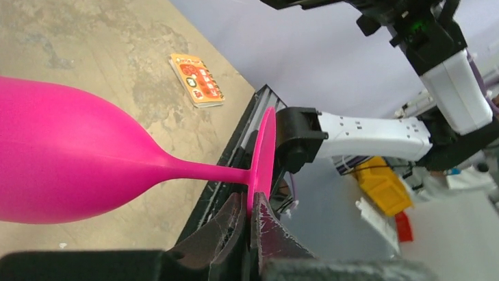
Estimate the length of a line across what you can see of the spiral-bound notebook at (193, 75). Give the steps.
Physical span: about 11.4 cm
Endpoints: (181, 54), (212, 105)
Apparent span = sqrt((212 - 181)^2 + (105 - 54)^2) = 60 px
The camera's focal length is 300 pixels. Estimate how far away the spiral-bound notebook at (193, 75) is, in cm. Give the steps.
Depth = focal length * physical span / apparent span = 300 * 11.4 / 60 = 57.0 cm
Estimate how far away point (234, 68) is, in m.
0.734
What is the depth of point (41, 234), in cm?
26.2
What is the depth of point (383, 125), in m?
0.475
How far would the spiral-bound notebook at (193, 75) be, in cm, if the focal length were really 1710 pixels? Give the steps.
Depth = focal length * physical span / apparent span = 1710 * 11.4 / 60 = 324.9 cm
